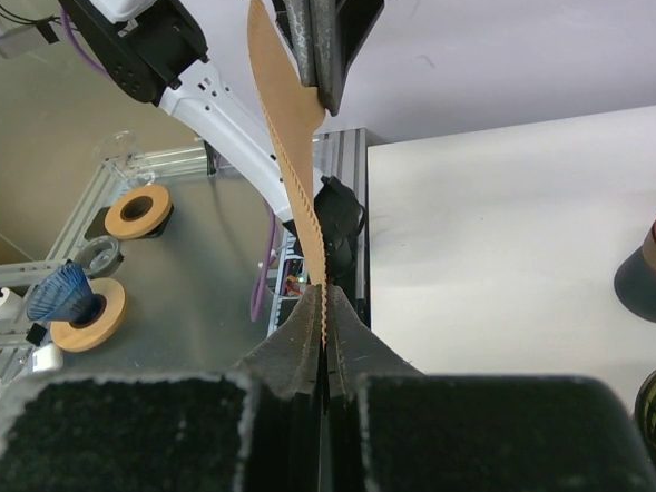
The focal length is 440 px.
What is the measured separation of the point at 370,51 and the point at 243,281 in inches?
16.49

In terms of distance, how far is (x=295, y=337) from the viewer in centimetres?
9.6

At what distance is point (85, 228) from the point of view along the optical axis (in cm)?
81.3

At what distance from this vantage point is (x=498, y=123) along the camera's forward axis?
2.557ft

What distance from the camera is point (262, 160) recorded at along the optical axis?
0.48m

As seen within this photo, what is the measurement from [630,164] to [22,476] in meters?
0.76

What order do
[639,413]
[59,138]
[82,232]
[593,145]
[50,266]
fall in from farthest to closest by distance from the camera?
[59,138] → [82,232] → [50,266] → [593,145] → [639,413]

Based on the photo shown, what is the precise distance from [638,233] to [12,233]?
1789mm

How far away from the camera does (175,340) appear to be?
0.61m

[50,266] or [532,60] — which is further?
[50,266]

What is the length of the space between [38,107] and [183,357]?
0.93 m

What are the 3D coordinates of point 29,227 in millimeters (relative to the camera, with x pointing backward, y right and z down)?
(-1491, -1033, -63)

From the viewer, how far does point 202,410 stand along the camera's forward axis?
0.105 feet

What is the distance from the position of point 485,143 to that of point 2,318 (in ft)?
2.81

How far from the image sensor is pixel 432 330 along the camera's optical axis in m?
0.54

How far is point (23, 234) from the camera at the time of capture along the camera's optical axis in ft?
4.98

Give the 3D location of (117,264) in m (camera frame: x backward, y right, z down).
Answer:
(-0.728, -0.353, 0.031)

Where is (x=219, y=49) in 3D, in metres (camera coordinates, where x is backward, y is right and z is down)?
(-0.730, -0.183, -0.332)

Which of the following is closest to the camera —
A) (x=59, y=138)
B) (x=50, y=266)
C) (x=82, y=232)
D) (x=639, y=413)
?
(x=639, y=413)

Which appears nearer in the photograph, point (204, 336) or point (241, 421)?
point (241, 421)

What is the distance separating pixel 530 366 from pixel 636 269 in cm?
15.7

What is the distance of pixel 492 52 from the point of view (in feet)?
2.24

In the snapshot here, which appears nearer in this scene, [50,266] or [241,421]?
[241,421]
